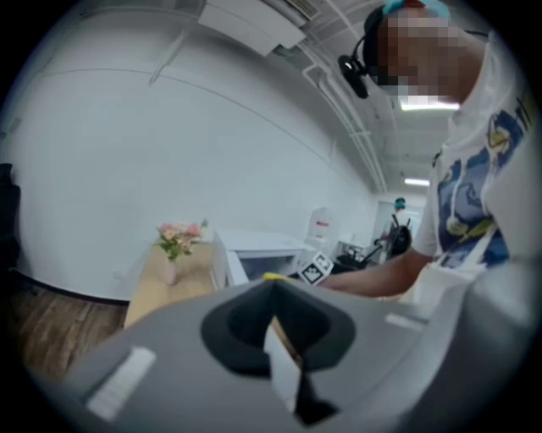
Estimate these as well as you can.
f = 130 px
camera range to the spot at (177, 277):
0.48 metres
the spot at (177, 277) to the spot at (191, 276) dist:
0.07 metres
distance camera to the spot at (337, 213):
2.59 metres
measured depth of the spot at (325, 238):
1.87 metres
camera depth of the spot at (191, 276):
0.52 metres
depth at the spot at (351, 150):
2.75 metres
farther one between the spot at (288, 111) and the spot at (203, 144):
The spot at (288, 111)
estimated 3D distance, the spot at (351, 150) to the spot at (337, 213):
1.75 metres
